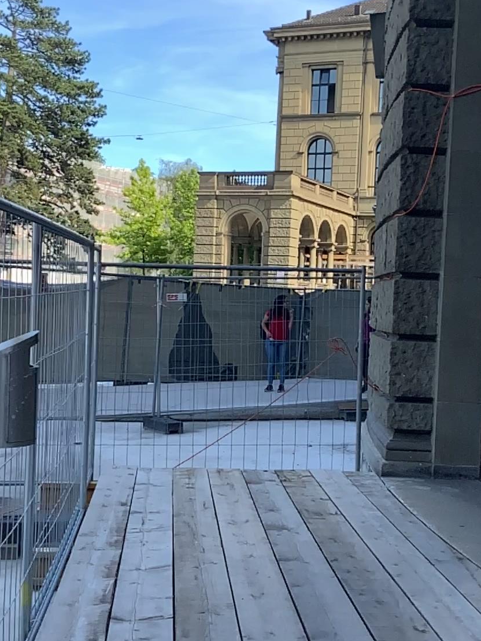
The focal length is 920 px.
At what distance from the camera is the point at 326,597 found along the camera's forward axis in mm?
4339

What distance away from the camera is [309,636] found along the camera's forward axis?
12.7 ft

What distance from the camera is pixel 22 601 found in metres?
3.83

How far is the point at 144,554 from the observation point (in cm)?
499
